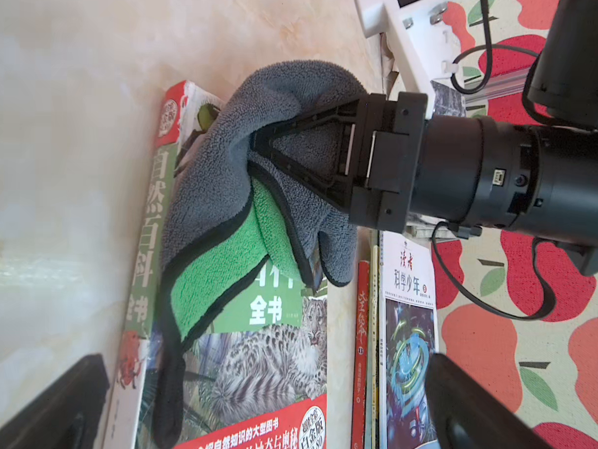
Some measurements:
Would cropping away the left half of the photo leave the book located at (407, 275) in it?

Yes.

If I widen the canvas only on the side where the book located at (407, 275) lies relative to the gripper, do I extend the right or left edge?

Right.

